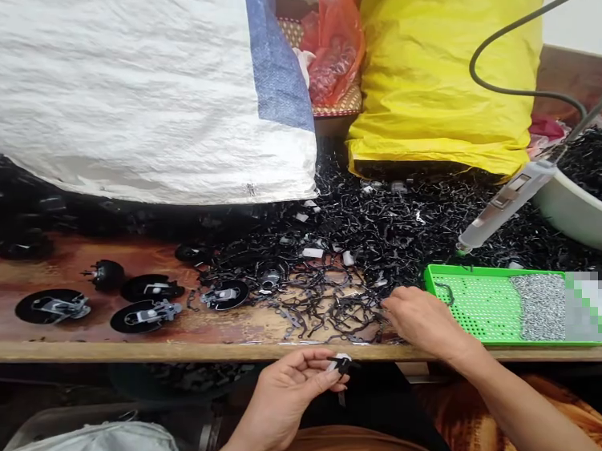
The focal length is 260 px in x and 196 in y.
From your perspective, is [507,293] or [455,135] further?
[455,135]

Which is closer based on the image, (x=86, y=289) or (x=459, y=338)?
(x=459, y=338)

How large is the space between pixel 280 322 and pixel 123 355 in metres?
0.163

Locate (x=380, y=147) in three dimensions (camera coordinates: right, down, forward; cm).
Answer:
(14.1, -18.0, 44.7)

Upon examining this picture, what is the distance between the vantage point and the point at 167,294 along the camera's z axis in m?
0.347

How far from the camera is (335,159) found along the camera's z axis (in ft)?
1.814

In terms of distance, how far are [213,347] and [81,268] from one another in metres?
0.246

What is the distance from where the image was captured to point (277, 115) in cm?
39.1

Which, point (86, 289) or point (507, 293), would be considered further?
point (86, 289)

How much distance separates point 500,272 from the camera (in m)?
0.347

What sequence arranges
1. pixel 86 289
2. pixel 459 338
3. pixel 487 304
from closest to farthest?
pixel 459 338 → pixel 487 304 → pixel 86 289

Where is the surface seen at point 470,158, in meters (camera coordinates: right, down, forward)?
(0.274, -0.145, 0.381)

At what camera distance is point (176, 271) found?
40.3 centimetres

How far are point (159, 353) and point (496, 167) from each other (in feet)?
1.919

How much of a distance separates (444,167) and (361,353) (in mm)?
438

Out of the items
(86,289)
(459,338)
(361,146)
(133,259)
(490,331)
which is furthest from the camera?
(361,146)

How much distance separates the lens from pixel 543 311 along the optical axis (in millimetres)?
285

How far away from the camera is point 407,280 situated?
0.338 metres

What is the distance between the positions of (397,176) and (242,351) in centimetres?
44.1

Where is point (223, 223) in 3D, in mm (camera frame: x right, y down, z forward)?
(-118, -1, 451)

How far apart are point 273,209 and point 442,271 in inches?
11.74

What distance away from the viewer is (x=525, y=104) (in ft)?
1.439

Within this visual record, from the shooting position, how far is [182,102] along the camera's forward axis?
0.353 metres
